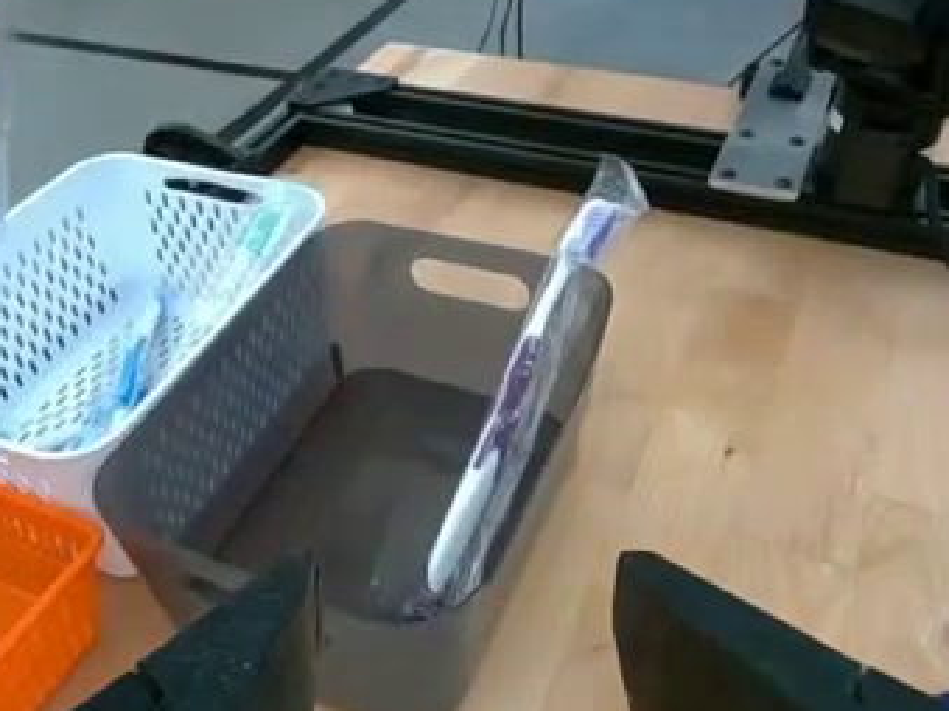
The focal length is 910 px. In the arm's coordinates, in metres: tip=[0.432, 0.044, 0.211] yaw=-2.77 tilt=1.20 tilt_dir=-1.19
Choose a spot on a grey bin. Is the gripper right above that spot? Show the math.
Grey bin: at (345, 519)
Where the gripper would land: below the picture
Error right in the picture: about -0.032 m
Error up in the picture: about 0.199 m
Picture right, in the arm's axes = (cos(yaw), sin(yaw)) = (cos(-2.77), sin(-2.77)) = (-0.932, -0.363)
Picture up, in the arm's axes = (-sin(yaw), cos(yaw)) = (0.363, -0.932)
Move = error right * picture right + error up * picture up = -0.032 * (-0.932, -0.363) + 0.199 * (0.363, -0.932) = (0.102, -0.174) m
Target = tip + move = (0.432, 0.044) + (0.102, -0.174) = (0.534, -0.130) m
Distance to move = sqrt(0.102^2 + (-0.174)^2) = 0.202 m
Lined up (within 0.02 m)? 0.202 >= 0.02, so no
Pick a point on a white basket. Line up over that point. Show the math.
White basket: at (79, 334)
Where the gripper would land: below the picture
Error right in the picture: about -0.176 m
Error up in the picture: about 0.324 m
Picture right, in the arm's axes = (cos(yaw), sin(yaw)) = (cos(-2.77), sin(-2.77)) = (-0.932, -0.363)
Picture up, in the arm's axes = (-sin(yaw), cos(yaw)) = (0.363, -0.932)
Move = error right * picture right + error up * picture up = -0.176 * (-0.932, -0.363) + 0.324 * (0.363, -0.932) = (0.282, -0.238) m
Target = tip + move = (0.432, 0.044) + (0.282, -0.238) = (0.714, -0.194) m
Distance to move = sqrt(0.282^2 + (-0.238)^2) = 0.369 m
Already lined up (within 0.02 m)? 0.369 >= 0.02, so no
